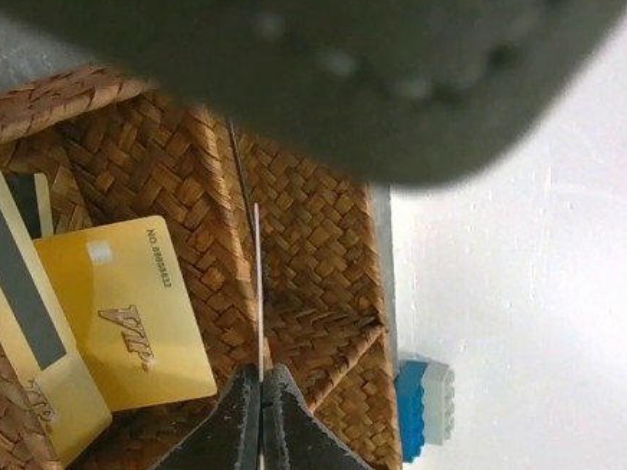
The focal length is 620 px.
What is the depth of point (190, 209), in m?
0.221
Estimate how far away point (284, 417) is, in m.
0.107
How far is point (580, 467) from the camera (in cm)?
50.0
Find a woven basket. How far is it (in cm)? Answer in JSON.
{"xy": [130, 148], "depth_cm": 22.4}
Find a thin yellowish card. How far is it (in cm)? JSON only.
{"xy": [108, 263], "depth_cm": 23.7}
